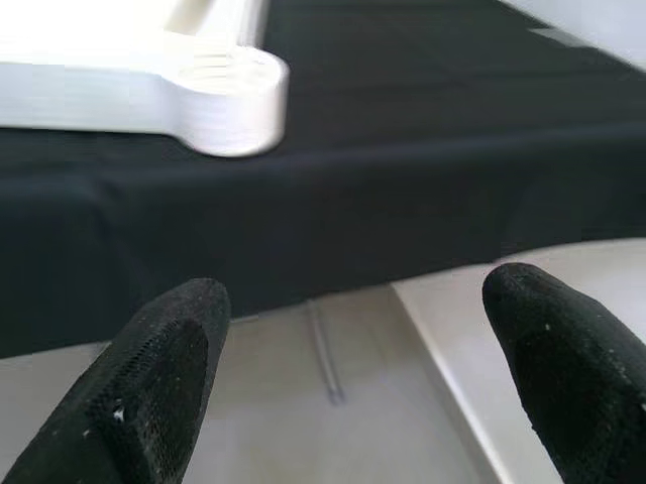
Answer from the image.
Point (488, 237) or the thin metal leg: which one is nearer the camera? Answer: point (488, 237)
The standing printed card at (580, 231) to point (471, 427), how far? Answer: not found
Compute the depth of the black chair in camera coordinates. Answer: no black chair in this image
